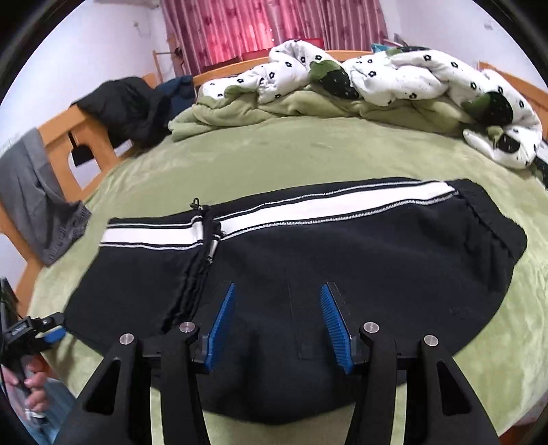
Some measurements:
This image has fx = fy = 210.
Depth estimate for the surface at (x=129, y=127), please. I need it in cm.
=> 67.1 centimetres.
How far from the surface at (x=383, y=119) is the surface at (x=121, y=160)? I need it in cm.
=> 109.3 centimetres.
Given the surface at (x=421, y=103) and the surface at (x=346, y=365), return the one closer to the camera.
=> The surface at (x=346, y=365).
Distance of the surface at (x=346, y=365) relative to the surface at (x=129, y=127)? I need it in cm.
=> 104.0 centimetres.
